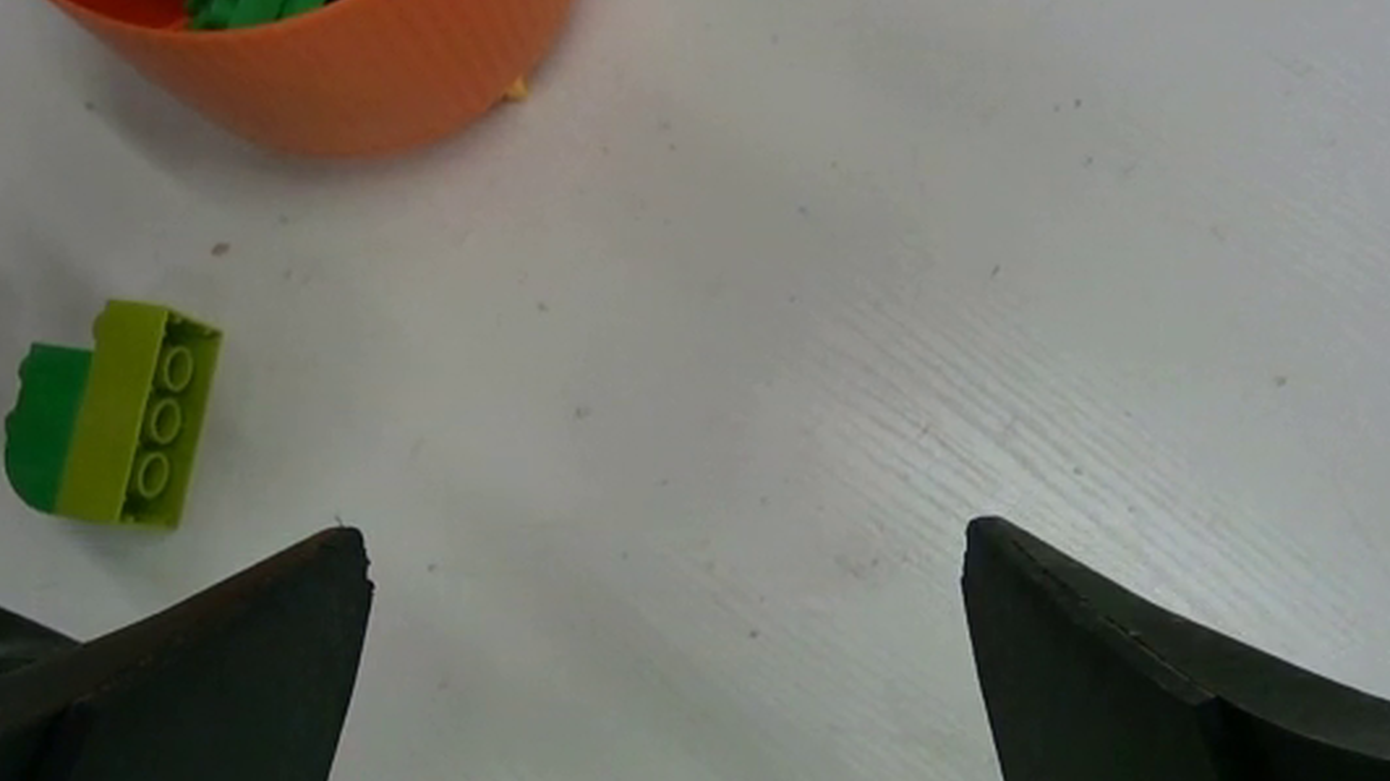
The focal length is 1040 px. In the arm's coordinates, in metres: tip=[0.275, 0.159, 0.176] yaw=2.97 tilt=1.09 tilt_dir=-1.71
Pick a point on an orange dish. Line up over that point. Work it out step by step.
Orange dish: pixel (395, 27)
Going straight down, the gripper lands at: (720, 590)
Gap right in the picture: about -0.070 m
Gap up in the picture: about 0.129 m
Picture right, in the arm's axes = (cos(yaw), sin(yaw)) = (cos(2.97), sin(2.97)) = (-0.985, 0.171)
Picture up, in the arm's axes = (-sin(yaw), cos(yaw)) = (-0.171, -0.985)
Move = gap right * picture right + gap up * picture up = -0.070 * (-0.985, 0.171) + 0.129 * (-0.171, -0.985) = (0.047, -0.139) m
Target = tip + move = (0.275, 0.159) + (0.047, -0.139) = (0.322, 0.020) m
Length of the move = sqrt(0.047^2 + (-0.139)^2) = 0.147 m
Lined up before the move (within 0.02 m)? 0.147 >= 0.02, so no
